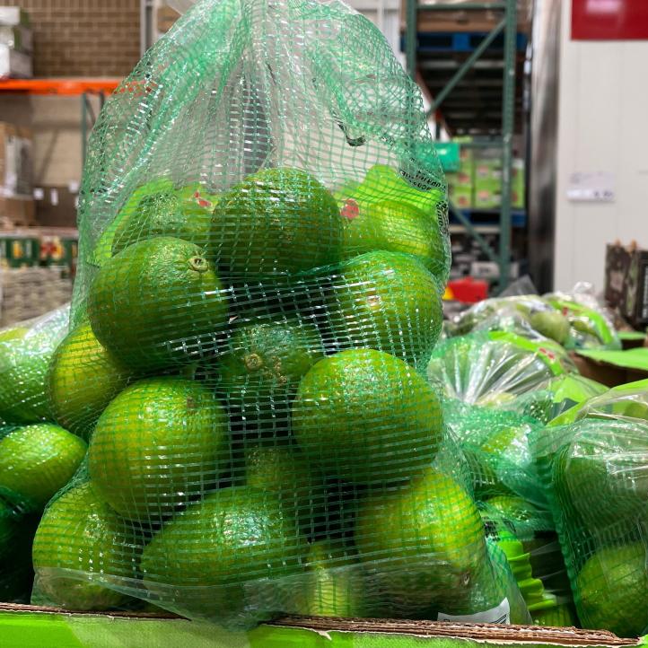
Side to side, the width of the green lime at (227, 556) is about 5 centimeters.
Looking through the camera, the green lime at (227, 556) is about 48 centimeters away.
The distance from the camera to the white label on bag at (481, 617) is 51 centimeters.
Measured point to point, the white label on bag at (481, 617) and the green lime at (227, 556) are 11 centimeters apart.
